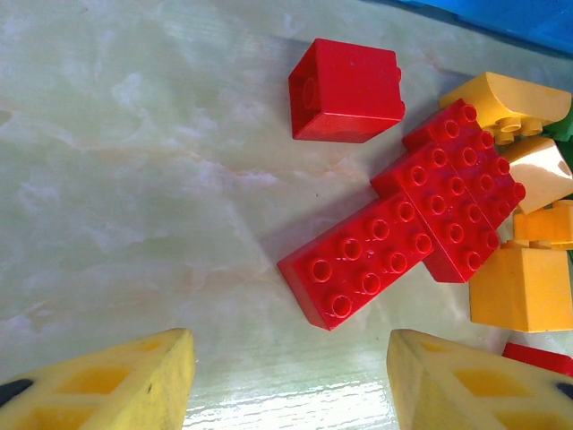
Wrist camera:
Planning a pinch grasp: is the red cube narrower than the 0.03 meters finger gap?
Nope
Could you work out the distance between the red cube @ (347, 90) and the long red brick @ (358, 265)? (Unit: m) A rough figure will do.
Approx. 0.07 meters
